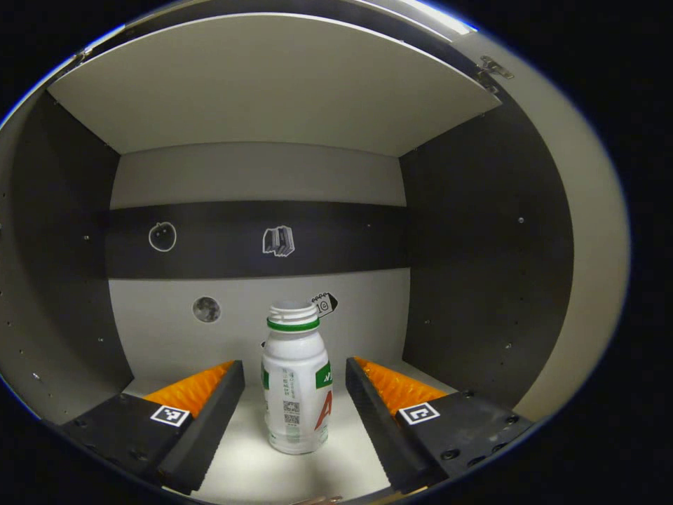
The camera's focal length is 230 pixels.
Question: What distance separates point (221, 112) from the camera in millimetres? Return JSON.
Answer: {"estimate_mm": 201}

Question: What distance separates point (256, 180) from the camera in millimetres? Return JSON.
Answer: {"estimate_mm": 294}

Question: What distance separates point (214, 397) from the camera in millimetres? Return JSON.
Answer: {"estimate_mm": 85}

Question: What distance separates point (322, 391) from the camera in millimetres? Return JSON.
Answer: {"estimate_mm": 148}

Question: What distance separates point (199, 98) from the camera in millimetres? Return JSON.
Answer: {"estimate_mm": 159}

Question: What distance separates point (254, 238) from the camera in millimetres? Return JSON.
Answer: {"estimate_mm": 287}

